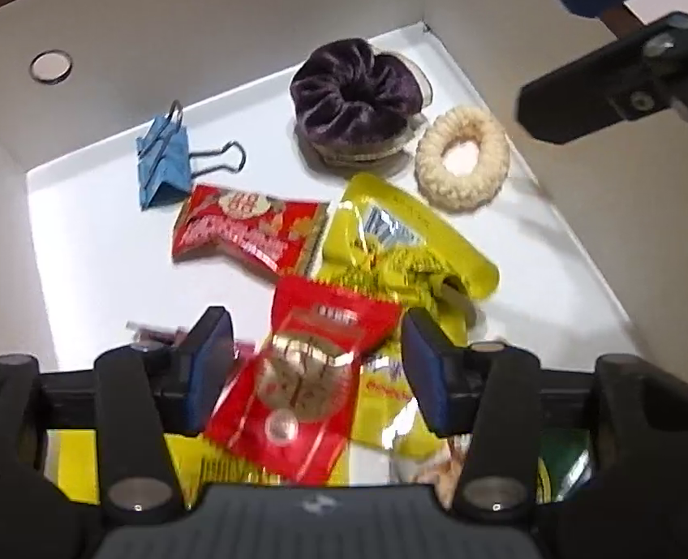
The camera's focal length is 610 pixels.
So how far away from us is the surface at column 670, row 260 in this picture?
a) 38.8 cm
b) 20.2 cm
b) 20.2 cm
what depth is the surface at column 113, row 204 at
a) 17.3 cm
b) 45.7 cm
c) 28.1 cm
c) 28.1 cm
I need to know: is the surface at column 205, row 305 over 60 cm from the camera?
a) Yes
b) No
b) No
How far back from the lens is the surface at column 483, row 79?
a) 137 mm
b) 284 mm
b) 284 mm
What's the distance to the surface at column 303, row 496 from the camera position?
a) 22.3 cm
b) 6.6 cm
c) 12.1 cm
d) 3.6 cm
b) 6.6 cm
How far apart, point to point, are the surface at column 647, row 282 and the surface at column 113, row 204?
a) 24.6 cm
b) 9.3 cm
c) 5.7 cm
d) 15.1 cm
a) 24.6 cm
